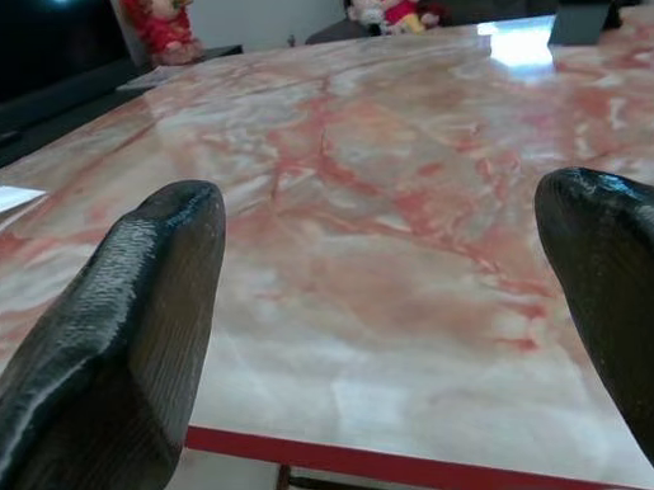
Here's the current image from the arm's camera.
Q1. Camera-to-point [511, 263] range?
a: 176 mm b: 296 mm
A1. b

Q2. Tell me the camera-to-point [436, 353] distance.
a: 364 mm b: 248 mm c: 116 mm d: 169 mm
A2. b

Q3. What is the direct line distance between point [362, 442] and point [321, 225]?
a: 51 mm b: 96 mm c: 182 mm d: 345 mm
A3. c

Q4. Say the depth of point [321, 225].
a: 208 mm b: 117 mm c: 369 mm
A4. c

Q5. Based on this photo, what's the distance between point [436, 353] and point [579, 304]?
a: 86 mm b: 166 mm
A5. b

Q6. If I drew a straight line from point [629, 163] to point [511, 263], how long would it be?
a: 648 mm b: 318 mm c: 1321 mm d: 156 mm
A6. d

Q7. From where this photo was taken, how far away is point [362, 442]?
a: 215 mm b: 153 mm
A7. a

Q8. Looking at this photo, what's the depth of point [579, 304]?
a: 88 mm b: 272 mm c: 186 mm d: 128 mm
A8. a

